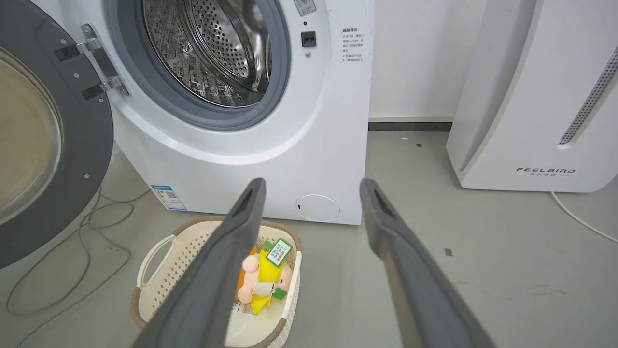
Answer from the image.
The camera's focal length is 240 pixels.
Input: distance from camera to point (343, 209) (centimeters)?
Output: 60.2 centimeters
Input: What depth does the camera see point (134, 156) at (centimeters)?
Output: 61.4 centimeters
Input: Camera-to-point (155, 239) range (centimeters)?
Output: 71.8 centimeters
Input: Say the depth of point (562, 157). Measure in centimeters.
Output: 56.8 centimeters
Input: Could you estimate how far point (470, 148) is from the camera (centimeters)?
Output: 65.5 centimeters
